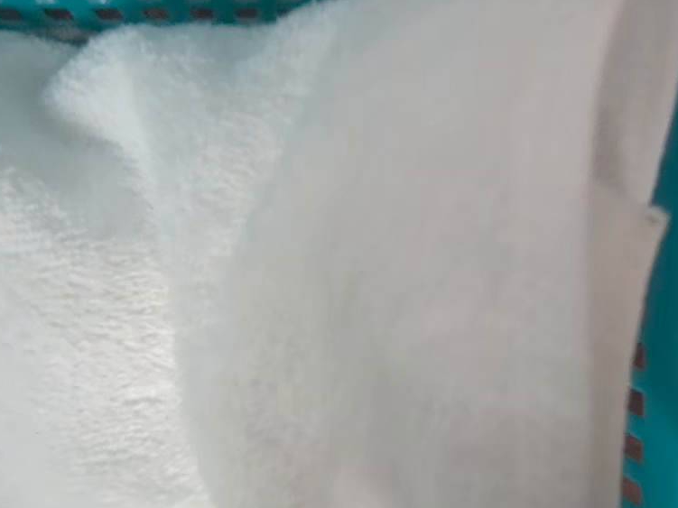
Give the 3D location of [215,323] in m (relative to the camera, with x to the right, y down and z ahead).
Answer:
(-0.025, 0.014, 0.138)

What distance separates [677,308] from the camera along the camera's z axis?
0.367 ft

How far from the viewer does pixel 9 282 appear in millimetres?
161

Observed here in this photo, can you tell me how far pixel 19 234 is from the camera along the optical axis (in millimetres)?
157

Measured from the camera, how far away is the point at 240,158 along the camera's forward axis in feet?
0.454

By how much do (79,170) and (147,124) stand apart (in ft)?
0.067

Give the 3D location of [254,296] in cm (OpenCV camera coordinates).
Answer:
(-1.6, 0.9, 13.1)

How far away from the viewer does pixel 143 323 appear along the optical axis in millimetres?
161

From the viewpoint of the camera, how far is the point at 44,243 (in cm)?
15.7

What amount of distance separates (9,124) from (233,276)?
64mm

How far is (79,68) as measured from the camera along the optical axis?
0.522 ft

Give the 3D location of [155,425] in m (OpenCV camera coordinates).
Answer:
(-0.045, 0.042, 0.167)

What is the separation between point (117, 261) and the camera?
0.159 m

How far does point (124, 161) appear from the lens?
0.521 ft

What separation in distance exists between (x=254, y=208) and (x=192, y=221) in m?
0.017

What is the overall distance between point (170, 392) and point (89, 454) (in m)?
0.027
